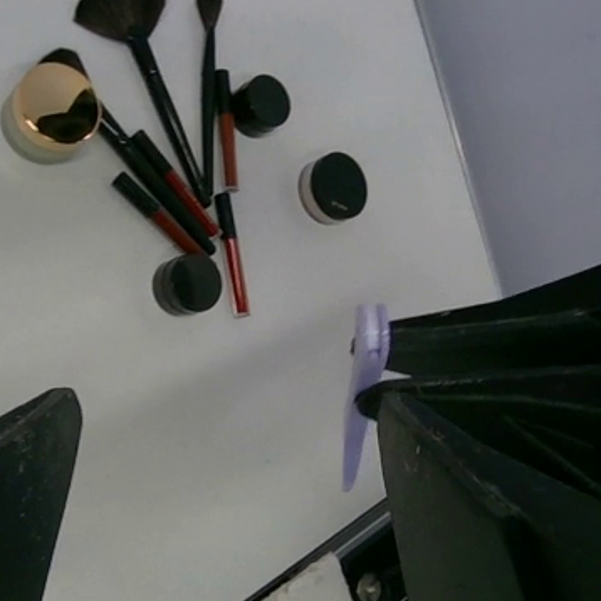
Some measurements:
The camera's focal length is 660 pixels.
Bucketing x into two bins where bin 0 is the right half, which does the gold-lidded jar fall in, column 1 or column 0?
Column 1.
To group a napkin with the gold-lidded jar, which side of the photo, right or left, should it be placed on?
Left.
